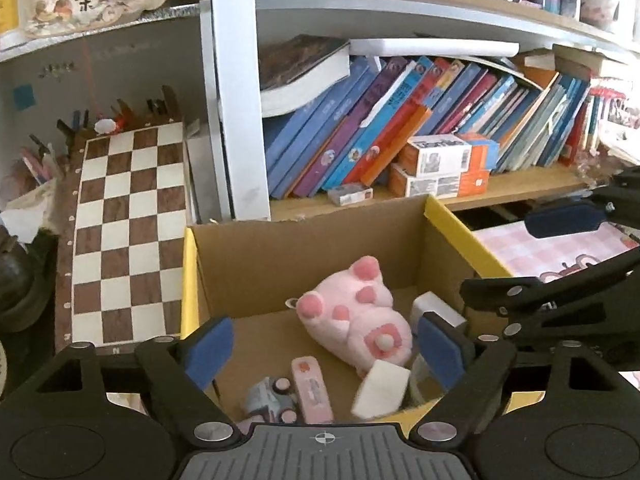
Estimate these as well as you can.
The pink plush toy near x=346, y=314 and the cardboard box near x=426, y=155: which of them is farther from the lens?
cardboard box

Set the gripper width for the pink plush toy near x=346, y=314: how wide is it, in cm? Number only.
7.1

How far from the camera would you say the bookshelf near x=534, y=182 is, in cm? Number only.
59.7

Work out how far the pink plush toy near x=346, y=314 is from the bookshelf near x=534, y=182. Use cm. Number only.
47.5

